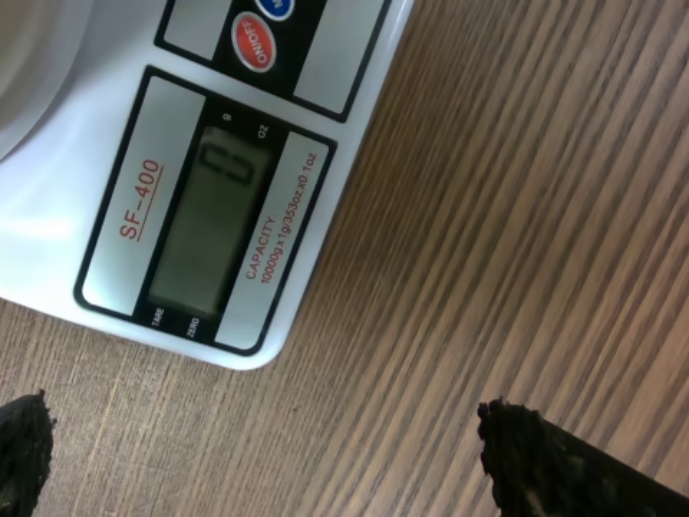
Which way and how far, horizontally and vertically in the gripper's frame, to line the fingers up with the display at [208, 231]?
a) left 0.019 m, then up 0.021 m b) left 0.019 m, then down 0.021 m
a
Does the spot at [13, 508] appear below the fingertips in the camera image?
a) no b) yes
b
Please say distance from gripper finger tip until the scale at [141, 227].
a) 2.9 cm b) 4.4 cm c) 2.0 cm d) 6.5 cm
d
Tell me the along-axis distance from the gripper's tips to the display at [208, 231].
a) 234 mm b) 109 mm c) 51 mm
c
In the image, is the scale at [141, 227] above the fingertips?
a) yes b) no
a
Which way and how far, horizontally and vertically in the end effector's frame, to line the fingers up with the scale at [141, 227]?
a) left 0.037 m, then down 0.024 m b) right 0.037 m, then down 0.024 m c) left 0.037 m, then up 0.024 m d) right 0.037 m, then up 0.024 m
c
